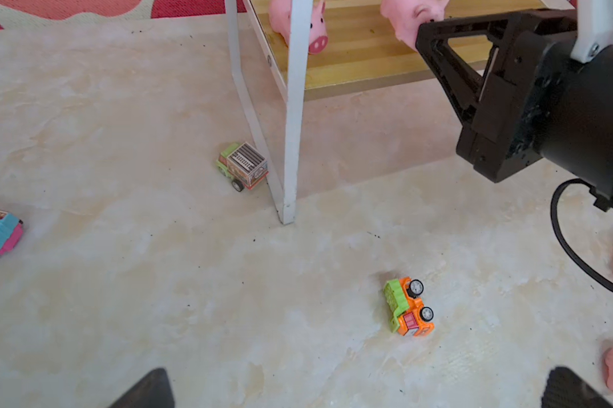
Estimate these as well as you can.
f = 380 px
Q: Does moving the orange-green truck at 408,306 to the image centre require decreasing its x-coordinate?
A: yes
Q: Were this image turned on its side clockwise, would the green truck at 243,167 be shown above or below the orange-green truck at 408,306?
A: above
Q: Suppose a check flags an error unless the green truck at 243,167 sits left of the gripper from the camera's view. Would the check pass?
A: yes
